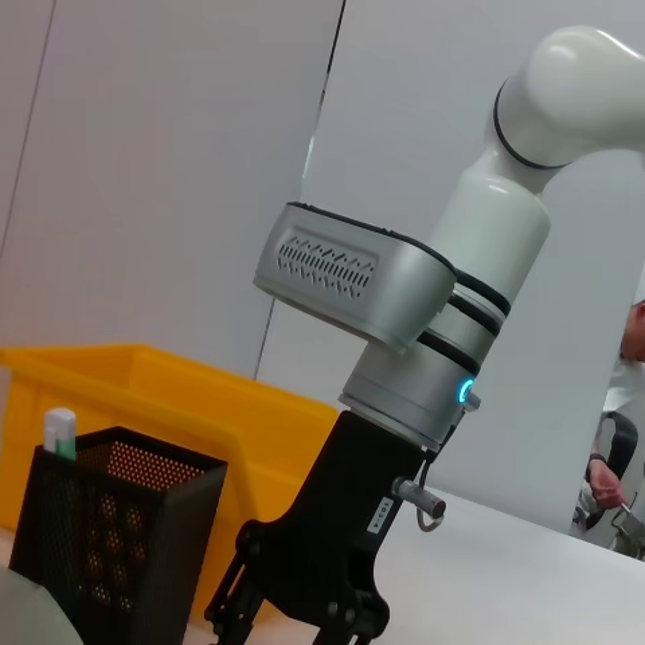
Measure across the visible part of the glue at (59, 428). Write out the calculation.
Actual span ≈ 2.4 cm
Edge pixels: (59, 407), (59, 454)
Apparent span = 454 - 407 = 47 px
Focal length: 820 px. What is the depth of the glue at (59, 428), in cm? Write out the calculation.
Distance = focal length * actual span / apparent span = 820 * 2.4 / 47 = 41.9 cm
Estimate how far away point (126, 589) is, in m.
0.388
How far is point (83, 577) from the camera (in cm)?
39.1
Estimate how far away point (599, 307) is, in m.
0.875
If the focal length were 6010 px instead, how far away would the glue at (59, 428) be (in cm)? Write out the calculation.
Distance = focal length * actual span / apparent span = 6010 * 2.4 / 47 = 306.9 cm
